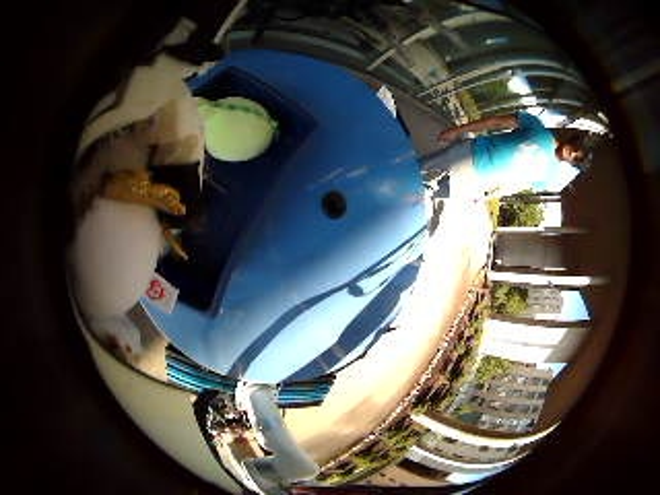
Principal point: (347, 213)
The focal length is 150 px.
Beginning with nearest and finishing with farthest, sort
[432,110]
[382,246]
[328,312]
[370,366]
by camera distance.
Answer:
[328,312] < [382,246] < [370,366] < [432,110]

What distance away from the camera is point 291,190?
33.8 cm

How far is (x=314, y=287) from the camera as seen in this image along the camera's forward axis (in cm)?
37.1

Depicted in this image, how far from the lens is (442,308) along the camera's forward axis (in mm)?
2969

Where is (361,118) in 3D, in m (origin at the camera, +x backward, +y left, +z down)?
(-0.463, -0.059, -0.381)

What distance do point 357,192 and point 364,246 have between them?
0.532ft

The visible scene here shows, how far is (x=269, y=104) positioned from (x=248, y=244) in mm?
286

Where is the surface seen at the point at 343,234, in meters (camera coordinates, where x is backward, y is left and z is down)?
(-0.422, 0.004, 0.015)

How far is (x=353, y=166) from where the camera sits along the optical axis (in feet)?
1.45

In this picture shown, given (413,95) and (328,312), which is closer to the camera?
(328,312)

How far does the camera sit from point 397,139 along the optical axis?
1.882 feet

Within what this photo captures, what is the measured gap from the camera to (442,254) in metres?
2.77

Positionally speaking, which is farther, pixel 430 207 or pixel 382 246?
pixel 430 207

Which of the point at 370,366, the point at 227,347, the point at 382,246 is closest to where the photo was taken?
the point at 227,347

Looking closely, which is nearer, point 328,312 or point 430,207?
point 328,312

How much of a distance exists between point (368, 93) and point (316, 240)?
595 mm

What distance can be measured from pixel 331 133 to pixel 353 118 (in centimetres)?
12.3

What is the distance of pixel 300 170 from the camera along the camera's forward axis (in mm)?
347

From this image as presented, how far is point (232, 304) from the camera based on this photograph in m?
0.26

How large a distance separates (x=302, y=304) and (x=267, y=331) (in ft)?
0.36

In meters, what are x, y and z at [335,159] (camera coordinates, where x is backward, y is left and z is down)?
(-0.404, 0.027, -0.190)

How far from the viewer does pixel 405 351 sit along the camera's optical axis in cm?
213.9

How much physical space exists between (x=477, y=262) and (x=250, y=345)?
6766mm
